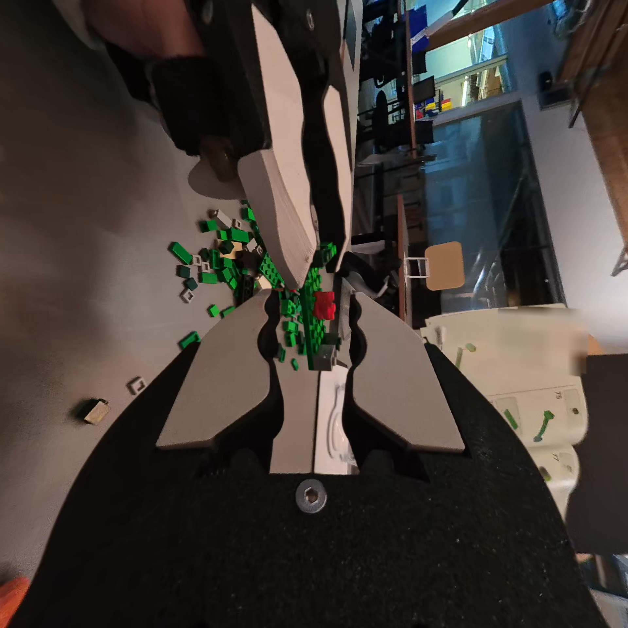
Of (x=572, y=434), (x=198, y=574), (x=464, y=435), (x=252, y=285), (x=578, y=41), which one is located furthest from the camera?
(x=578, y=41)

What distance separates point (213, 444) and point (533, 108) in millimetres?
6242

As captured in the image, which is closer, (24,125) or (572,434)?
(24,125)

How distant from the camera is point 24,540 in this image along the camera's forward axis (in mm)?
113

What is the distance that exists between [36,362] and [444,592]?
6.58 inches

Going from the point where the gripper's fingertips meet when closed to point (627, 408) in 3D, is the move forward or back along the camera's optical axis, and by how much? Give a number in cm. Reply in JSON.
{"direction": "forward", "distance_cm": 20.0}

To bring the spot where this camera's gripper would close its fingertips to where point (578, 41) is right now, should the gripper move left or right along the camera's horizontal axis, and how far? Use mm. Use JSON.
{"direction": "right", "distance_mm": 3546}

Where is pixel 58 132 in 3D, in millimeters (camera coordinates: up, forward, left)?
(90, 130, 126)

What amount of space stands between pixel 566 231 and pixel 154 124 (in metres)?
4.804

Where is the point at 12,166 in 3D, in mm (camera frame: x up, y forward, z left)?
(64, 115, 132)

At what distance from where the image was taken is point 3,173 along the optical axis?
4.43 inches

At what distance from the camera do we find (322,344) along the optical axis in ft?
0.494

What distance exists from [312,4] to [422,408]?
15.7 centimetres

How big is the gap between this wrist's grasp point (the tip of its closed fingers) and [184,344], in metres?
0.107

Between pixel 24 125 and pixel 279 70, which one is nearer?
pixel 279 70

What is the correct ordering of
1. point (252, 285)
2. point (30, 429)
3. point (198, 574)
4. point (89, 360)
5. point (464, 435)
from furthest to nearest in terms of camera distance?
point (252, 285), point (89, 360), point (30, 429), point (464, 435), point (198, 574)

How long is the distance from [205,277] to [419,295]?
2.874 meters

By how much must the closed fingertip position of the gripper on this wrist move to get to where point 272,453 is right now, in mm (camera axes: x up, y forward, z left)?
(-164, 147, 45)

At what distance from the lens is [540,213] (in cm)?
374.1

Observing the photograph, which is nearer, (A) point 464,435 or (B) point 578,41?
(A) point 464,435

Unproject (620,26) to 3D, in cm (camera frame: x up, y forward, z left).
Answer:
(316.7, 290.1, -338.0)

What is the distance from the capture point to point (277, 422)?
0.252 ft

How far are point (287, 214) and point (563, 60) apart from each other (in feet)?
20.673

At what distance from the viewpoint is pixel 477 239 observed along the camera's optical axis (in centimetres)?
405.8

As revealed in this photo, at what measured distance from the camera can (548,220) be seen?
11.720 feet

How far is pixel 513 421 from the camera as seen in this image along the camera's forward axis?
1.094 feet

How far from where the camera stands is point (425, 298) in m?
2.783
